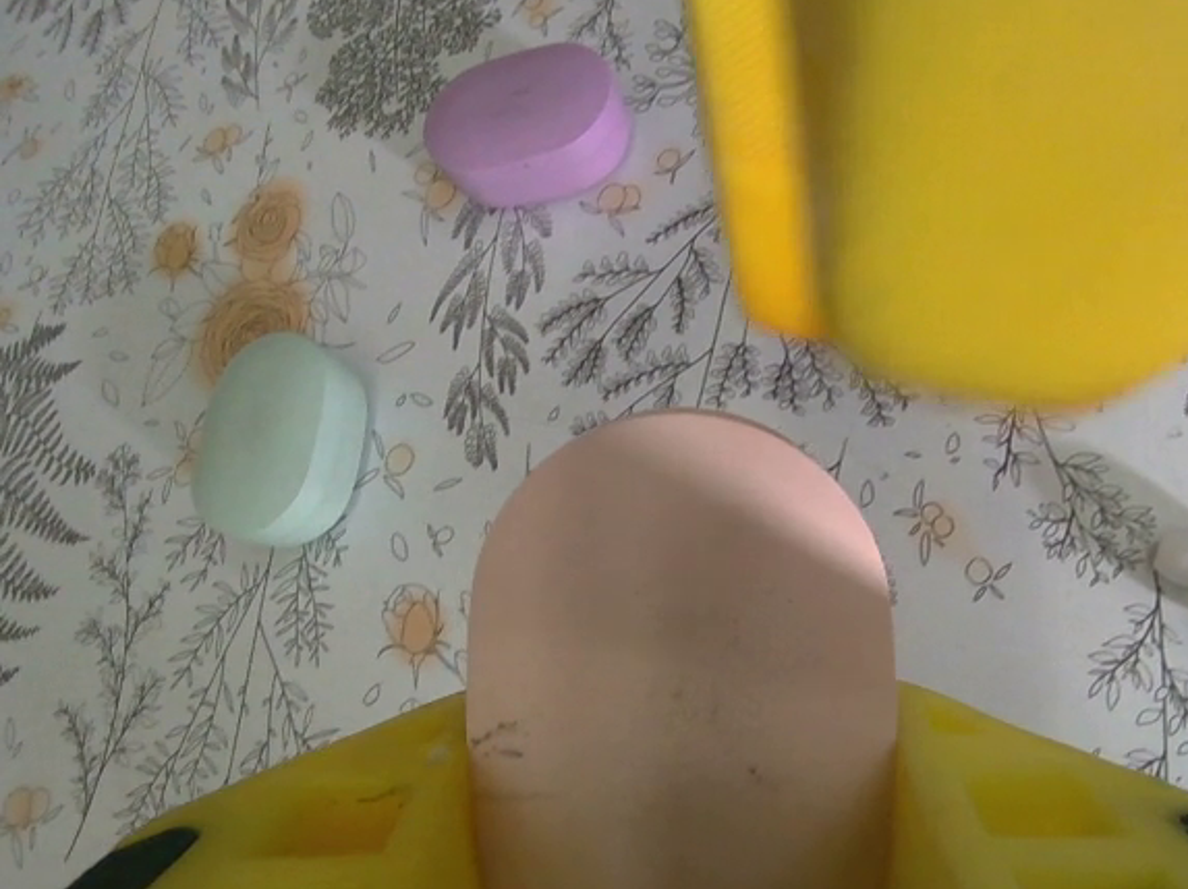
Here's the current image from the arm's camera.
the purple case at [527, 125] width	5.7 cm
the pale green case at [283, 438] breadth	4.5 cm
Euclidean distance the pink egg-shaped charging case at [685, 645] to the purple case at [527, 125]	19.0 cm
